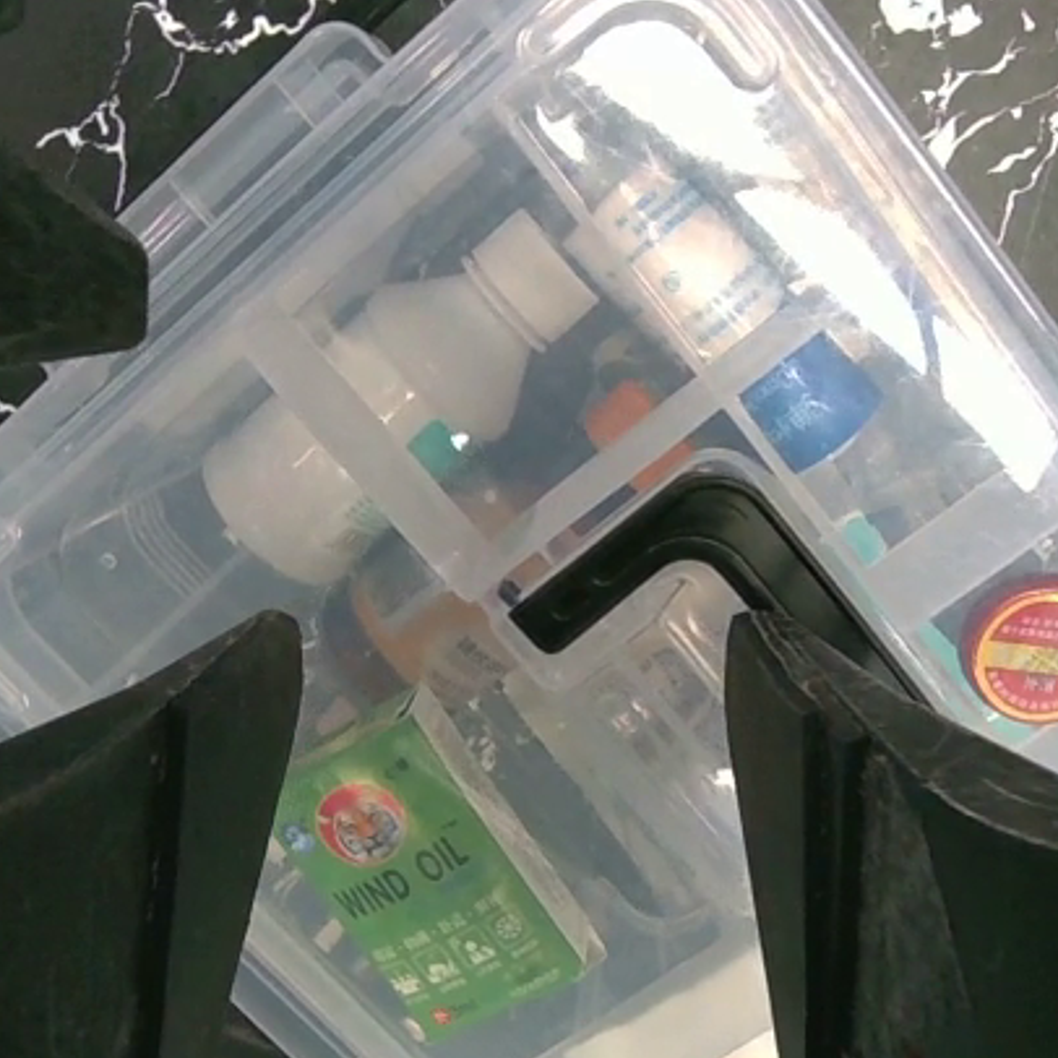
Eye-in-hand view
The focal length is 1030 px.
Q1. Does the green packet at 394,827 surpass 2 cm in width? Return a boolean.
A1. true

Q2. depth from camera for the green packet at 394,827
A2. Approximately 0.169 m.

